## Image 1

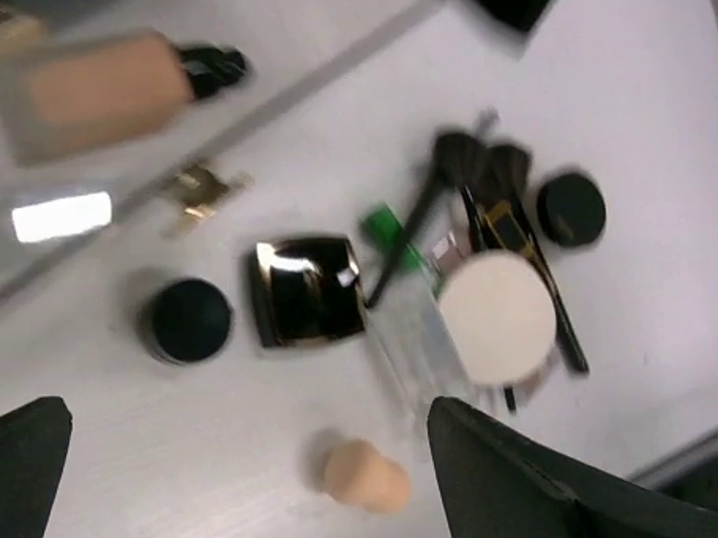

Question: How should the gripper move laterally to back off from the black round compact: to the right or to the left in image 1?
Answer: Right

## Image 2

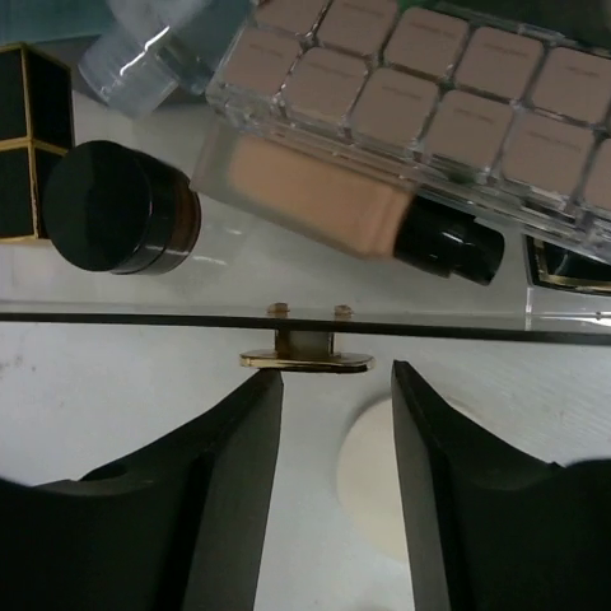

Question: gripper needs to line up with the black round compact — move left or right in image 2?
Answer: Left

